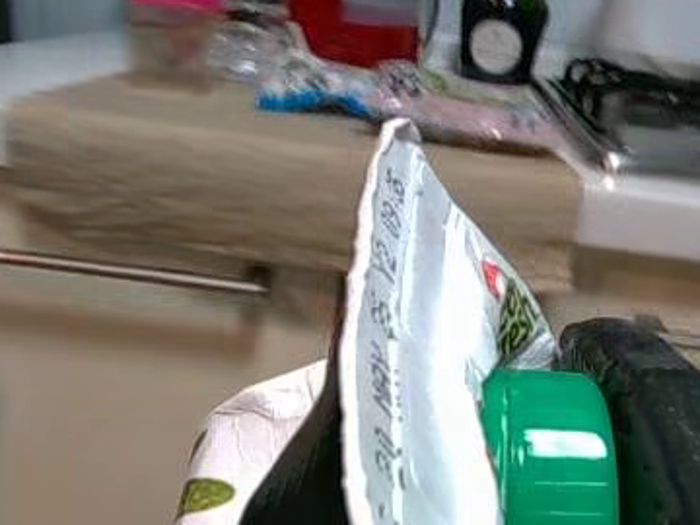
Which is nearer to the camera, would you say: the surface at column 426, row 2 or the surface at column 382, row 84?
The surface at column 382, row 84.

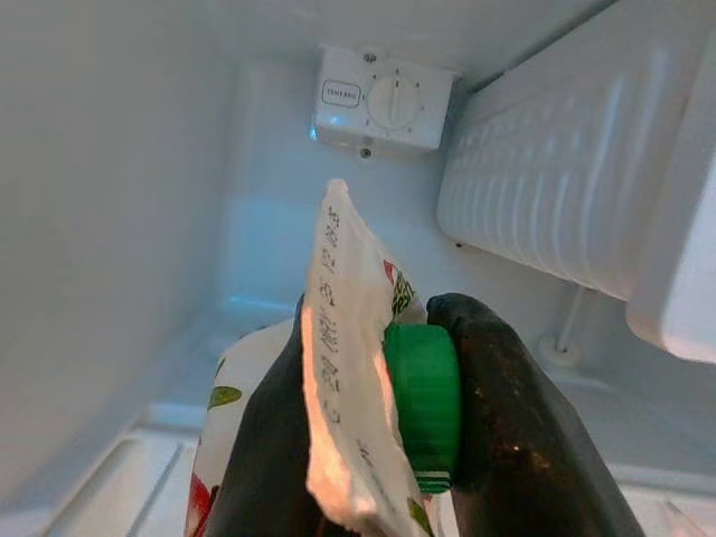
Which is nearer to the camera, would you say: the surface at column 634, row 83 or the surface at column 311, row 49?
The surface at column 634, row 83.

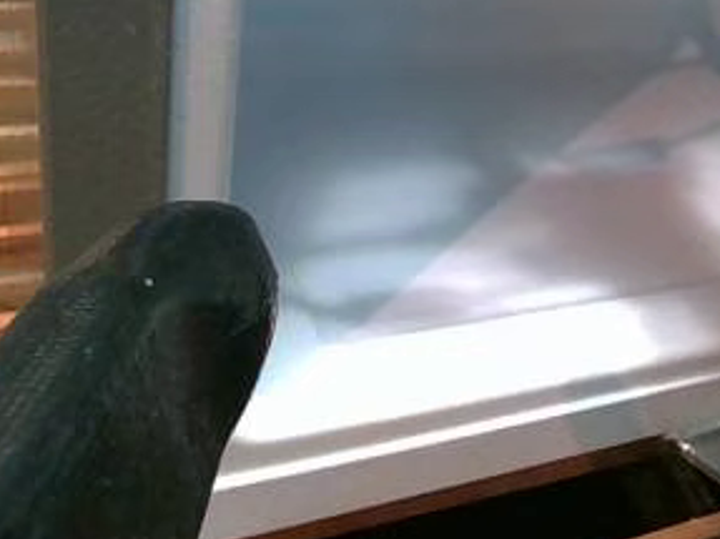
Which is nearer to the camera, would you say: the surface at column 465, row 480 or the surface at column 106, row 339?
The surface at column 106, row 339.

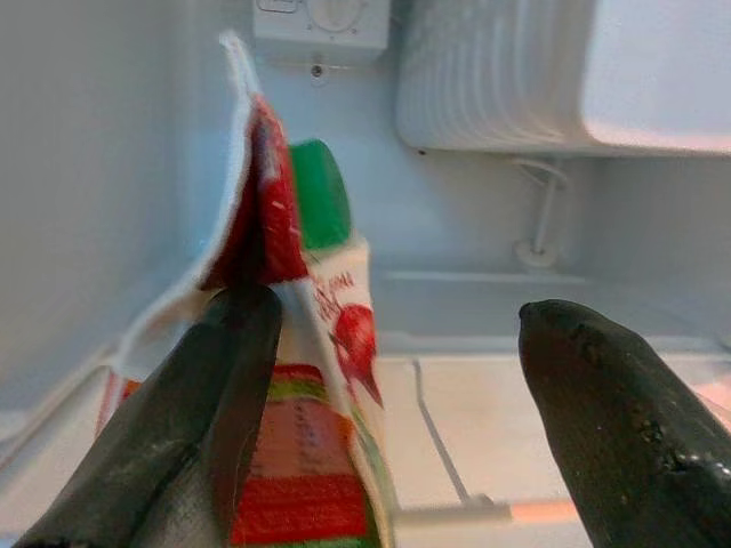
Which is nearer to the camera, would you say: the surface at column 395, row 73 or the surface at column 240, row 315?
The surface at column 240, row 315.

